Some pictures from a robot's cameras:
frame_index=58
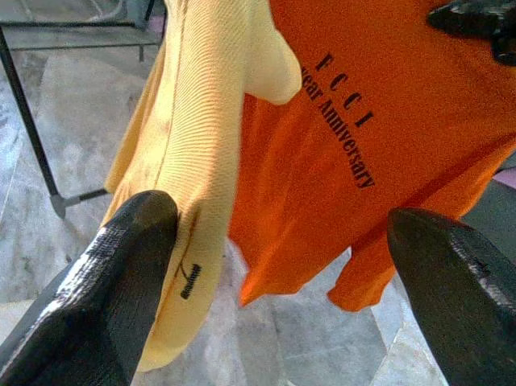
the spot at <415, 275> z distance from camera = 9 cm.
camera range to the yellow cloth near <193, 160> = 11 cm.
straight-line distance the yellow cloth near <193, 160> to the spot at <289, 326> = 81 cm.
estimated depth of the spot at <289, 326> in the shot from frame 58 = 83 cm.
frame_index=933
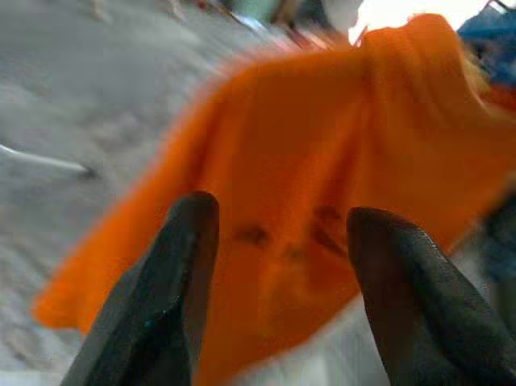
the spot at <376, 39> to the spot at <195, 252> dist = 12 cm.
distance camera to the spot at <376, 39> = 14 cm.
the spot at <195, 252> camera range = 7 cm.
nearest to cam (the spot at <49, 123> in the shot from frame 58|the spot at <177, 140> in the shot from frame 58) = The spot at <177, 140> in the shot from frame 58.
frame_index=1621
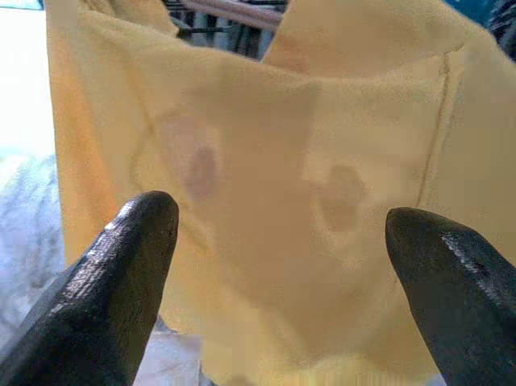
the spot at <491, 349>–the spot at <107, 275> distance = 7 cm.
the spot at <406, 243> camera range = 9 cm.
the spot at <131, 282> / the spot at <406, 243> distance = 7 cm.
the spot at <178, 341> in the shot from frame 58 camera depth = 12 cm.
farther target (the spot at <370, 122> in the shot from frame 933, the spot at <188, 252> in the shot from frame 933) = The spot at <370, 122> in the shot from frame 933.
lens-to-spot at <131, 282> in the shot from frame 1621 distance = 7 cm.
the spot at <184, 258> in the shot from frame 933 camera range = 6 cm.
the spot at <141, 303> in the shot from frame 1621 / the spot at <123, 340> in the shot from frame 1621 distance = 1 cm.
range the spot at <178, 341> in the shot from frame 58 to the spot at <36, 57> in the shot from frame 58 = 130 cm.
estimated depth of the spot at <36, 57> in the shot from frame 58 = 108 cm.
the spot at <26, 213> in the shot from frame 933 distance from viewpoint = 79 cm.
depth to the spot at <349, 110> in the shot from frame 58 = 36 cm.
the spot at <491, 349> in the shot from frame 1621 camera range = 6 cm.
